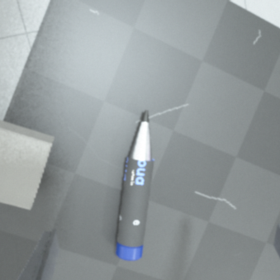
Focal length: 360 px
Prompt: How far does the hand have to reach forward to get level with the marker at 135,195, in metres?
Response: Around 0.085m forward.

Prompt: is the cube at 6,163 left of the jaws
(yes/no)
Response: yes

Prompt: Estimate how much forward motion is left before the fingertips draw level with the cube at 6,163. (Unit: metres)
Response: Still 0.063m.

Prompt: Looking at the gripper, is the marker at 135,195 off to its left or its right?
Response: Looks like left.

